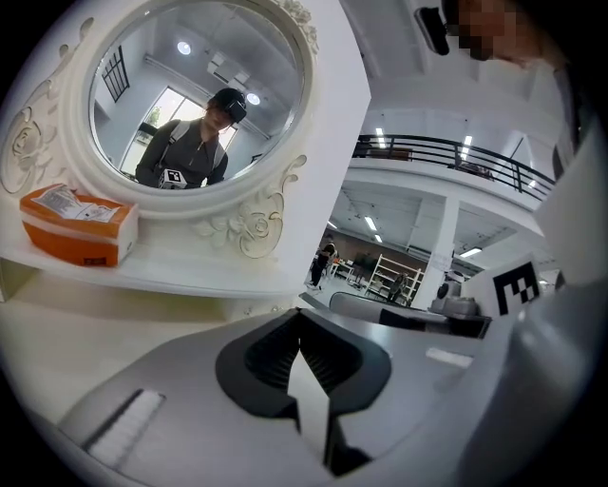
The spot at pixel (286,263) has a depth from the camera of 474 millimeters.
Relative to the camera, the spot at pixel (405,229) is deeper than the spot at pixel (316,144) by 2944 millimeters.
The distance between the lens and the spot at pixel (335,324) is 79 millimeters.
Between the spot at pixel (180,279) and the spot at pixel (258,183), the one closer to the camera is the spot at pixel (180,279).
